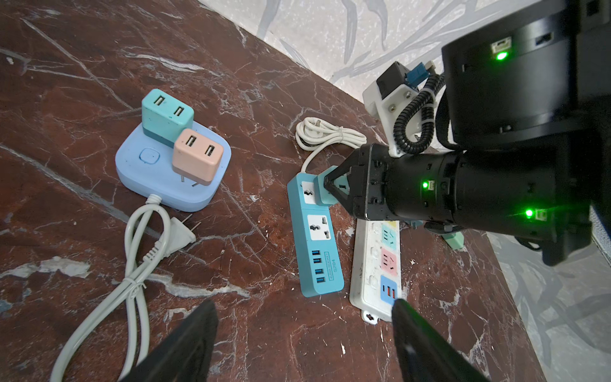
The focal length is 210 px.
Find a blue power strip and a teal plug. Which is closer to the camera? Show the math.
Blue power strip: at (321, 277), depth ≈ 27.0 cm
Teal plug: at (166, 113), depth ≈ 20.5 cm
Comparison: 20.5 < 27.0
Answer: teal plug
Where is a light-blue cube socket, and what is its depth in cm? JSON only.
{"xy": [143, 158], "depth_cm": 22.1}
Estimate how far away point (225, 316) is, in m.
0.226
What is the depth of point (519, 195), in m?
0.126
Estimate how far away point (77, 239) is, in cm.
19.3
